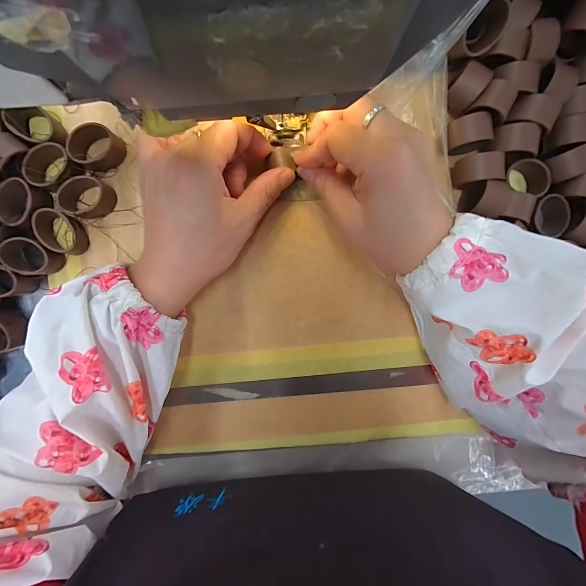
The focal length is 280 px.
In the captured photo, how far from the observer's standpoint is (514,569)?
0.141 meters

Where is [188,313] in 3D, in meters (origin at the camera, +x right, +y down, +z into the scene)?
(-0.082, 0.016, 0.213)

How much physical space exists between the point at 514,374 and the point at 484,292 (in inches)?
1.89

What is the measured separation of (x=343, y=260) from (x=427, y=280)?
68 mm

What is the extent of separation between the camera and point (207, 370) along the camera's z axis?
0.216 meters

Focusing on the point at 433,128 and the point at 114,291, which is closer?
the point at 114,291

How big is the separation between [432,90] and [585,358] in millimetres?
190

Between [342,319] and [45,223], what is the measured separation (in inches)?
8.92

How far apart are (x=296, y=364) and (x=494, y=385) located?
0.128 m

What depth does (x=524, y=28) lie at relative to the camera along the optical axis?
0.184 metres

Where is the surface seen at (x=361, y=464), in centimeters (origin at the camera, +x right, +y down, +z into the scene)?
(5.8, 14.7, 23.9)

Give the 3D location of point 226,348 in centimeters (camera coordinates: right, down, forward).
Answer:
(-5.3, 4.4, 21.6)

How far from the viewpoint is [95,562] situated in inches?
5.55

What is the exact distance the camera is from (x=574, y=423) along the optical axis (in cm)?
16.9

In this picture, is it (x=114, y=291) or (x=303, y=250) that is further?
(x=303, y=250)

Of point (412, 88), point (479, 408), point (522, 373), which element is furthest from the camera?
point (479, 408)

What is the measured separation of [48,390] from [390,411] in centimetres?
23.1

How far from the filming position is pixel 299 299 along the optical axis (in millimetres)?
220

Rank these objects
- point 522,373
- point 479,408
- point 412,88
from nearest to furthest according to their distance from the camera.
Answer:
point 522,373 < point 412,88 < point 479,408

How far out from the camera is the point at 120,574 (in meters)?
0.138

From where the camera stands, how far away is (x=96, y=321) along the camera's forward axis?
0.487ft

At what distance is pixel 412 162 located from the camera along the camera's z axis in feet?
0.469

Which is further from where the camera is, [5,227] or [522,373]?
[5,227]
